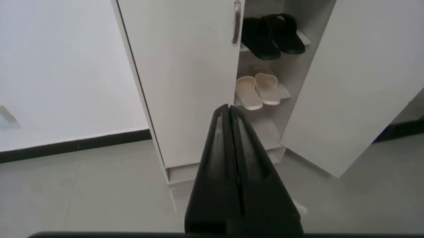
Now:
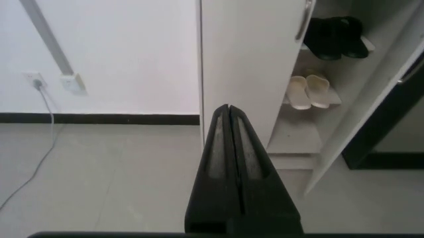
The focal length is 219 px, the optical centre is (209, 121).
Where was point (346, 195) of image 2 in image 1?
[310, 182]
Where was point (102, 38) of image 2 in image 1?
[23, 62]
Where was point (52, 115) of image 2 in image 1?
out of view
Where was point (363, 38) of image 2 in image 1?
[299, 32]
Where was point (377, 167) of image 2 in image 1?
hidden
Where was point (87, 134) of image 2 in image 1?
[30, 171]
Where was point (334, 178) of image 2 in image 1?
[297, 168]
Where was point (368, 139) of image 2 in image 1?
hidden
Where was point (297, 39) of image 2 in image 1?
[234, 43]
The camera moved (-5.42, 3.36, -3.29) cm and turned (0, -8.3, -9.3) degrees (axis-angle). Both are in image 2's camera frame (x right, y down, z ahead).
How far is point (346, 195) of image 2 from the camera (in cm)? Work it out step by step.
Match in image 1: (310, 182)
Lens distortion: small
Without the rotation = (310, 182) rotated by (0, 8.3, 9.3) degrees = (339, 206)
Disparity in y = 206 − 195 = 11 px
Pixels from centre = 206 − 121 = 85 px
Depth = (focal length × move down − pixels from centre × move ahead) / disparity = (219 × 3.36 − 85 × (-3.29)) / 11 = (735.84 − (-279.65)) / 11 = 1015.49 / 11 = 92.3 cm
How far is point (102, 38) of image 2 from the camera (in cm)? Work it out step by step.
Match in image 1: (23, 62)
Lens distortion: small
Without the rotation = (23, 62) rotated by (0, 8.3, 9.3) degrees = (82, 44)
Disparity in x = 82 − 102 = -20 px
Pixels from centre = 82 − 209 = -127 px
Depth = (focal length × move right − pixels from centre × move ahead) / disparity = (219 × (-5.42) − (-127) × (-3.29)) / (-20) = (-1186.98 − 417.83) / (-20) = -1604.81 / (-20) = 80.2 cm
